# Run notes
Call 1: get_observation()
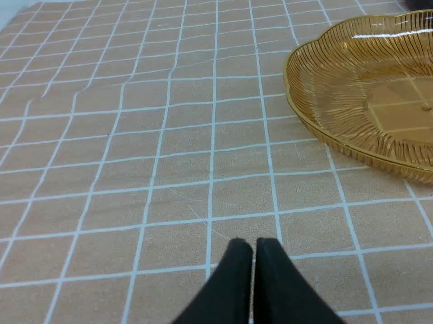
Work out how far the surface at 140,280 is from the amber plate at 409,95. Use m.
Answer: 0.28
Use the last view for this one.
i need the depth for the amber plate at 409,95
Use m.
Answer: 0.36
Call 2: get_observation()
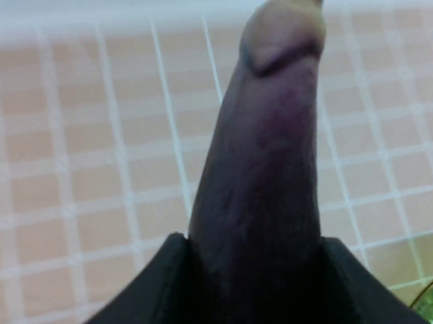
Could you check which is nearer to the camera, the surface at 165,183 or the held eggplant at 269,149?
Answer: held eggplant at 269,149
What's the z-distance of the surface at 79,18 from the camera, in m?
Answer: 0.32
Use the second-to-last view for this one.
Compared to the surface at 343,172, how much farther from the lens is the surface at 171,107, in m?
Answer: 0.10
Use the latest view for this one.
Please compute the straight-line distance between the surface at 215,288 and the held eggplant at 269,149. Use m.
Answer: 0.04
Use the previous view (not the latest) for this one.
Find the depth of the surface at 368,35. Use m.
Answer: 0.40
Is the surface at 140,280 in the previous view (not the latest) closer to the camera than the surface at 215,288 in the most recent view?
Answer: No.
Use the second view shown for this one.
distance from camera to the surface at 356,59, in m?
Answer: 0.35
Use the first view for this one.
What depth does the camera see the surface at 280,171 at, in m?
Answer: 0.31
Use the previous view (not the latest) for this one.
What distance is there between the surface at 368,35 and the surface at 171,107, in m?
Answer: 0.21
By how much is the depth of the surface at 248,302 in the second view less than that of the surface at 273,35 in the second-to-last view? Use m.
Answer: 0.40
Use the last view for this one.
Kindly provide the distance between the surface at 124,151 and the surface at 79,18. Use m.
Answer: 0.11
